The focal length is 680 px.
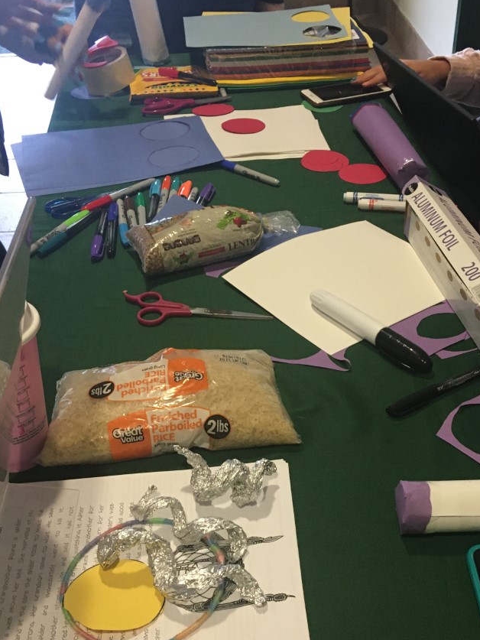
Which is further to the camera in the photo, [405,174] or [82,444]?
[405,174]

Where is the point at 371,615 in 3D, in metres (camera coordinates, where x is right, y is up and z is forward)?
(0.12, -0.26, 0.57)

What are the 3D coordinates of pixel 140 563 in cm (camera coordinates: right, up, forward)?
(-9, -23, 62)

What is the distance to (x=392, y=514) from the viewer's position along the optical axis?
25.9 inches

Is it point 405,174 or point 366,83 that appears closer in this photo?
point 405,174

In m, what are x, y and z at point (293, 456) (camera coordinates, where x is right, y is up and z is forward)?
(0.06, -0.15, 0.73)

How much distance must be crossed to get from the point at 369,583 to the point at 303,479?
0.14 m

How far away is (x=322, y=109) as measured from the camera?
1.58 meters

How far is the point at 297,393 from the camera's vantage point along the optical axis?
0.82m

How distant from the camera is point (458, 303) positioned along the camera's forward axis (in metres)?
0.91

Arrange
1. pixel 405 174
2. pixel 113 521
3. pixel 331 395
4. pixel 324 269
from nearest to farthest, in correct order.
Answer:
1. pixel 113 521
2. pixel 331 395
3. pixel 324 269
4. pixel 405 174

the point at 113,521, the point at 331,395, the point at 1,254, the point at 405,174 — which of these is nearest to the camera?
the point at 113,521

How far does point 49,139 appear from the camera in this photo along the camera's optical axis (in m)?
1.48

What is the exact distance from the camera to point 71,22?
1378mm

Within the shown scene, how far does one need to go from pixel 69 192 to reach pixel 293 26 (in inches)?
32.8

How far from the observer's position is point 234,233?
1.06 metres

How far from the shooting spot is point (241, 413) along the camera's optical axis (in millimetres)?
737

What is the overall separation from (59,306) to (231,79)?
36.0 inches

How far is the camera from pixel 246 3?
215 centimetres

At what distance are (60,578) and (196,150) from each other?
98cm

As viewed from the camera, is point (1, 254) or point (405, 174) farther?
point (1, 254)

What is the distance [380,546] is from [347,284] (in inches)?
18.2

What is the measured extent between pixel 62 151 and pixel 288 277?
0.65 m
